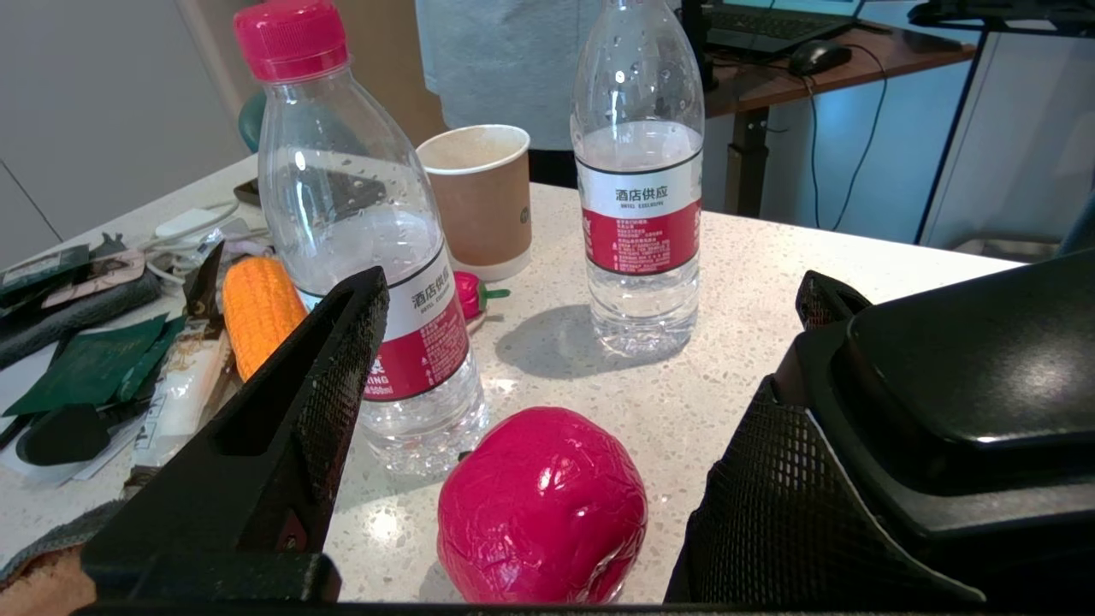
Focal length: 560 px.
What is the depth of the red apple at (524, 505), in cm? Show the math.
Real span ≈ 7.6 cm
Edges: (438, 505), (647, 505)
Span in pixels = 647 − 438 = 209 px
Depth = focal length × real span ÷ span in pixels = 560 × 7.6 ÷ 209 = 20.4 cm
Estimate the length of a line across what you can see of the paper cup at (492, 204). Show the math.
Real span ≈ 11.4 cm
Edges: (467, 127), (515, 274)
Span in pixels = √((515 − 467)² + (274 − 127)²) = 155 px
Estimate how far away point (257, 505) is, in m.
0.075
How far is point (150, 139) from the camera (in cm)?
149.4
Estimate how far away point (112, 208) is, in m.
1.441
